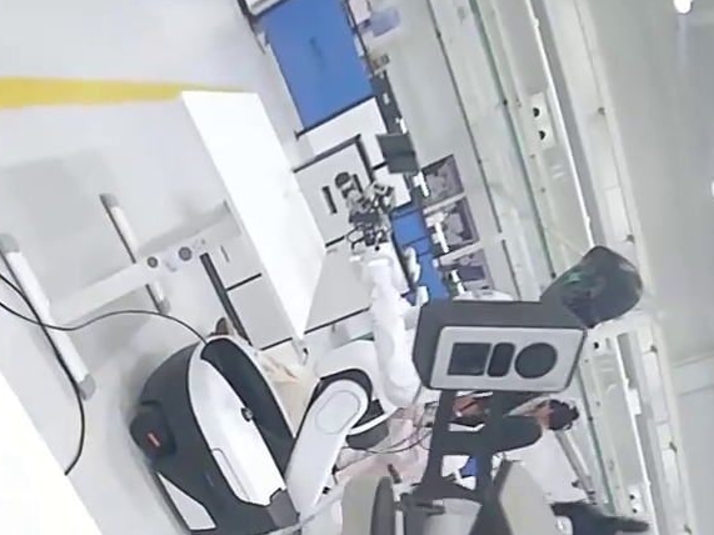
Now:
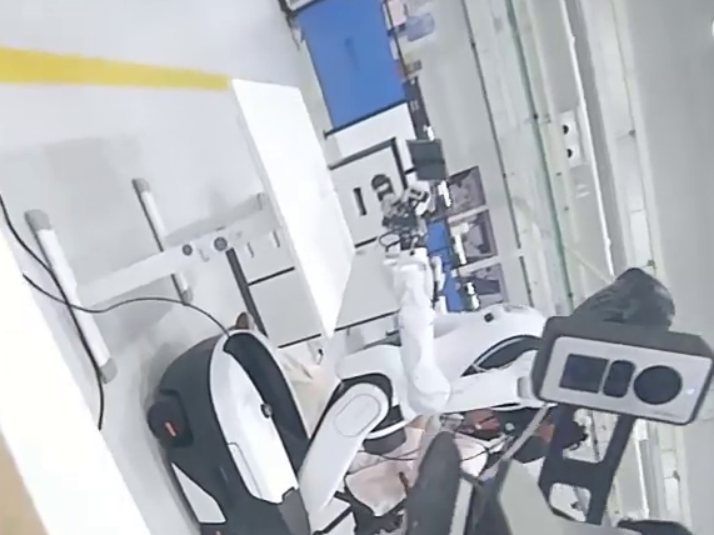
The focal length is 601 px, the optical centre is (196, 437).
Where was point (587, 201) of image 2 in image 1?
[563, 181]
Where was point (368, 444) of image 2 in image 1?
[351, 440]
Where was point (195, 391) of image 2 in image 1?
[175, 400]
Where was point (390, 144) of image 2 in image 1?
[355, 141]
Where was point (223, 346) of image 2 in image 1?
[200, 354]
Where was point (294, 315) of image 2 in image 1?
[269, 318]
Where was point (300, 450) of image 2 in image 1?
[285, 451]
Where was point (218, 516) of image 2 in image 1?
[208, 522]
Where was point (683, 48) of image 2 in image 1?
[646, 22]
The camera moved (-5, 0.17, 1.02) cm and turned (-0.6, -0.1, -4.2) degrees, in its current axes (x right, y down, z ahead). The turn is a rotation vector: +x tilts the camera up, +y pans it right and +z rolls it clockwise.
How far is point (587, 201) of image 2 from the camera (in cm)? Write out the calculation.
Match in image 1: (563, 181)
Lens distortion: too large to triangulate
Estimated depth ~ 698.7 cm
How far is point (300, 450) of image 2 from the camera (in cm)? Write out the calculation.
Match in image 1: (285, 451)
Lens distortion: small
Corrected for the turn = (285, 451) rotated by (0.6, 0.1, 4.2) degrees = (285, 451)
Disparity in x = 285 - 300 = -15 px
Pixels from centre = 285 - 196 = 89 px
Depth = (focal length * move right - pixels from centre * move ahead) / disparity = (601 * (-5) - 89 * 1.02) / (-15) = (-3005 - 90.78) / (-15) = -3095.78 / (-15) = 206.4 cm
